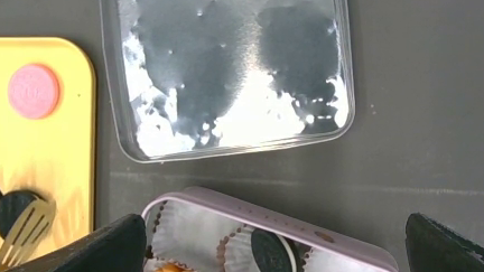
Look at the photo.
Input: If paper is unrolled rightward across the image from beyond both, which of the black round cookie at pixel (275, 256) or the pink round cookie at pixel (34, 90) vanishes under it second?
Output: the black round cookie
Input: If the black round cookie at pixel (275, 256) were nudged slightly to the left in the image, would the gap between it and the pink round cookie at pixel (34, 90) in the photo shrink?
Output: yes
